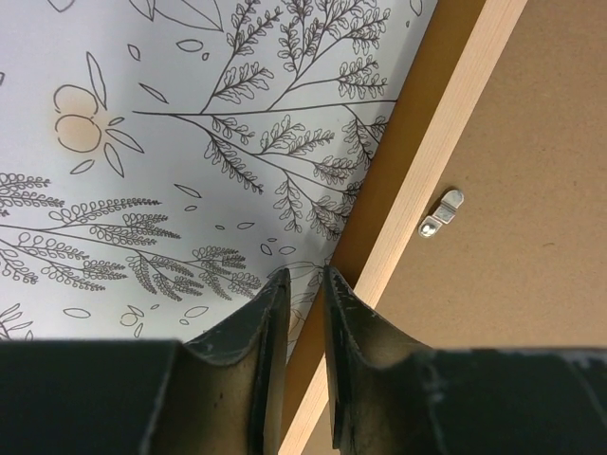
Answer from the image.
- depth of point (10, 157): 3.7 inches
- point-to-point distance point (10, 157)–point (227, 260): 2.7 inches
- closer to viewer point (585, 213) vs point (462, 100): point (462, 100)
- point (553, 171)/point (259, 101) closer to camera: point (259, 101)
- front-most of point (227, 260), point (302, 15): point (302, 15)
